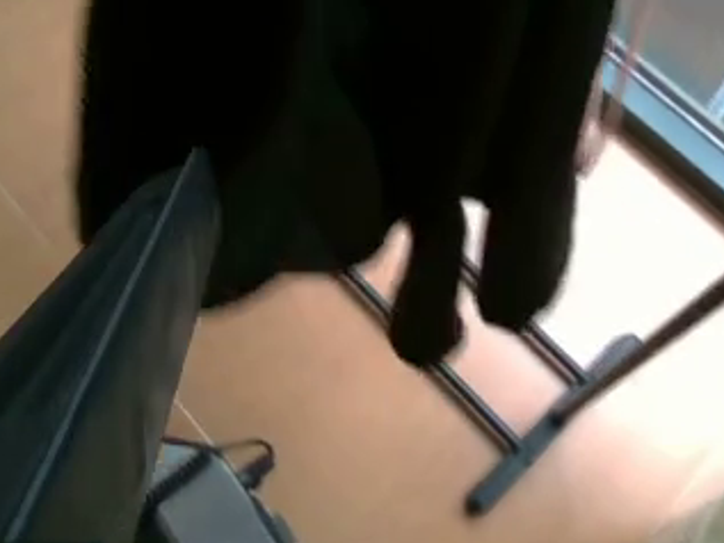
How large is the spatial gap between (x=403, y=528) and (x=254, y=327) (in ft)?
1.338

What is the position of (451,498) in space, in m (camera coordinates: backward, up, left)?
(-1.161, -0.354, -0.141)

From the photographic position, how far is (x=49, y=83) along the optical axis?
1.475 meters

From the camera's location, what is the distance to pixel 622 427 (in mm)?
1157

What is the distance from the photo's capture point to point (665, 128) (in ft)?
4.194

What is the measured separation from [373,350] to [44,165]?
0.719 m

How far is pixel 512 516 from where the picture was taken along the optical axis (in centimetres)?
114.3

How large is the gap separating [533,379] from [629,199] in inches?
14.68

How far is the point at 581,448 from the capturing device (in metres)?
1.156

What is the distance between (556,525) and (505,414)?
183mm

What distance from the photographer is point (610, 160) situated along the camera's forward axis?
130.4 centimetres

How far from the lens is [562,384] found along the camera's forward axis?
46.66 inches

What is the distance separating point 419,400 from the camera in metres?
1.211

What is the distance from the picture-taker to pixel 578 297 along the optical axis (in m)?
1.227

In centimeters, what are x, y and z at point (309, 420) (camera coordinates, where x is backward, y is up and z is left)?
(-122.2, -24.1, 8.1)

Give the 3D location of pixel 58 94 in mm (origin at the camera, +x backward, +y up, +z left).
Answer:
(-1460, 344, 586)

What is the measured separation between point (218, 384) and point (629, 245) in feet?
2.424

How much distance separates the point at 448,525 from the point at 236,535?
35.5cm
